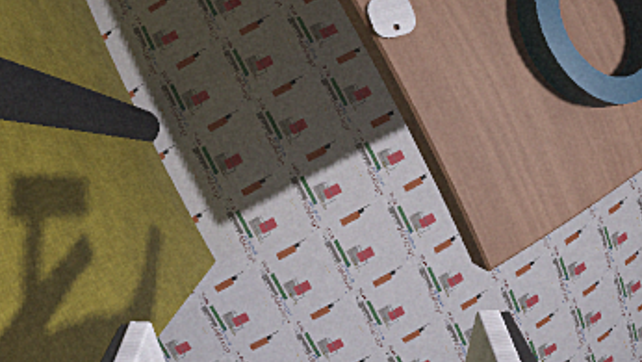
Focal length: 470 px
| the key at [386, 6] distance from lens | 246 mm |
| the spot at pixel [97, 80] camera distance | 889 mm |
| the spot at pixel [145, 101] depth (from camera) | 1095 mm |
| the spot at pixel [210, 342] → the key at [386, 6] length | 1065 mm |
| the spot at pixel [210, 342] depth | 1125 mm |
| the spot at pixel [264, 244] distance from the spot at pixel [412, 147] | 435 mm |
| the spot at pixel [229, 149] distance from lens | 1113 mm |
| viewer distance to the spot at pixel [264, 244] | 1125 mm |
